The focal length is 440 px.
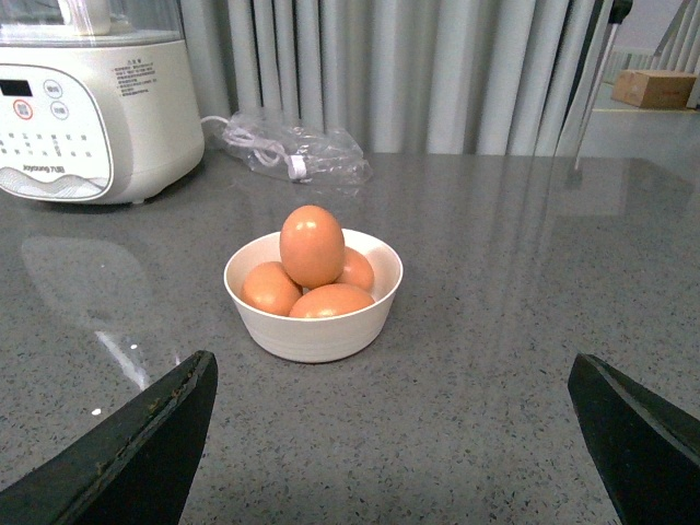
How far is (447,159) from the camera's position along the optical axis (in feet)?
2.25

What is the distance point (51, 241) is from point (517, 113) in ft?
2.13

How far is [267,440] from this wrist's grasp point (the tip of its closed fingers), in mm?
157

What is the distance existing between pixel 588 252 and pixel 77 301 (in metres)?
0.46

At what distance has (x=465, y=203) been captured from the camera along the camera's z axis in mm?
523

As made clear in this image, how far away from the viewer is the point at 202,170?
24.97 inches

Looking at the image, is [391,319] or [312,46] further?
[312,46]

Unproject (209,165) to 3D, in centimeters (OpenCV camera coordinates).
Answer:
(-21.3, -15.4, 65.5)

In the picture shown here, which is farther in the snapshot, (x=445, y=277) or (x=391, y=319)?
(x=445, y=277)

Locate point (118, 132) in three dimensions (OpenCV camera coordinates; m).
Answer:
(-0.233, -0.136, 0.434)

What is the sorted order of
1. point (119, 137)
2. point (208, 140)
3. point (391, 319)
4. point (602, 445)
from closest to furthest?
point (602, 445), point (391, 319), point (119, 137), point (208, 140)

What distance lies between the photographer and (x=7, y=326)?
1.035ft

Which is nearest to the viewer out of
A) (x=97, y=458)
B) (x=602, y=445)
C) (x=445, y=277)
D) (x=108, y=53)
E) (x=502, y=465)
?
(x=97, y=458)

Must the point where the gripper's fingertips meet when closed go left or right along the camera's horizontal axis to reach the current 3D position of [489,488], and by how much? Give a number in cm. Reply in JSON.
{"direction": "right", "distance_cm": 5.9}

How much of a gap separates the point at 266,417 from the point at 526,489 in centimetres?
13.9

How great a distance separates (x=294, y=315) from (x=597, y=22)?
628mm

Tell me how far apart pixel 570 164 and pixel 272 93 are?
464 millimetres

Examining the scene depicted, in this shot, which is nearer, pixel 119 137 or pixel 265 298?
pixel 265 298

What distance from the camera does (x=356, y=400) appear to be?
255mm

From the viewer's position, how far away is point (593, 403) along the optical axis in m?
0.09

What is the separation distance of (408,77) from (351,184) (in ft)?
0.71

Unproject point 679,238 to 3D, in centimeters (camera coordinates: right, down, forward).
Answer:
(33.8, -3.0, 44.3)

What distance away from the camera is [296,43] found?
62.7cm

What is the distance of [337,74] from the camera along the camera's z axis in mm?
638

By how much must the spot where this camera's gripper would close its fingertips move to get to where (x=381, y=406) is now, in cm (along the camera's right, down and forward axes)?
(1.0, 5.8, 15.1)

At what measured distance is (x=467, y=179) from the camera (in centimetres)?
59.9

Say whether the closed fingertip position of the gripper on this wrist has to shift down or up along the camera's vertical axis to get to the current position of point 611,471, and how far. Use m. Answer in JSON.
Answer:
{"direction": "down", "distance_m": 0.019}
